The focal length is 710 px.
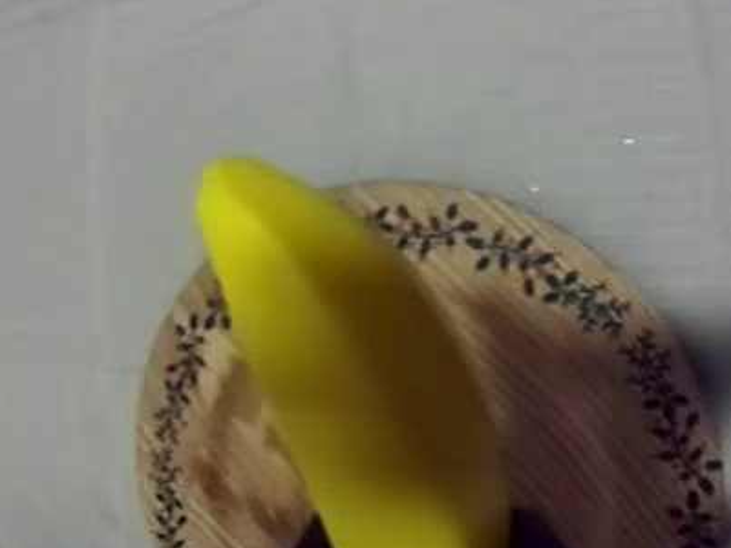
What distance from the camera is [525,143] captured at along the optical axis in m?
0.298

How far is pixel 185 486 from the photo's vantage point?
37.4 cm

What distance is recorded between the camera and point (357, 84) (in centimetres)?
32.5

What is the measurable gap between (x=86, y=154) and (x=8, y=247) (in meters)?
0.097

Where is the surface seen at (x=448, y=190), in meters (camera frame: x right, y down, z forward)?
(0.035, -0.036, 0.301)

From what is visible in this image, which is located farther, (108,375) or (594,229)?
(108,375)

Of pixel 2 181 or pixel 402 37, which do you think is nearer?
pixel 402 37

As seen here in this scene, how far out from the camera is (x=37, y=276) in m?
0.423

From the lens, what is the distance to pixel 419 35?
0.311 m

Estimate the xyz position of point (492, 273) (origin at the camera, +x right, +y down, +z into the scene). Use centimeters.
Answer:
(5.3, 0.0, 29.4)

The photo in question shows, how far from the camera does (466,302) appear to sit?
29.9cm

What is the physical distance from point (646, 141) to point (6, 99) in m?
0.394

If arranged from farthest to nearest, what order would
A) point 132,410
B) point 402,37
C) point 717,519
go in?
point 132,410 → point 402,37 → point 717,519

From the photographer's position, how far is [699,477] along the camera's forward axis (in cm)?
26.1

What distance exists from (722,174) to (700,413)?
0.328 feet

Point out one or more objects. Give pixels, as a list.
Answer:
- curved yellow toy banana (340, 411)

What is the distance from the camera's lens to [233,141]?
355 millimetres

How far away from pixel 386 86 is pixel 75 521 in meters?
0.349
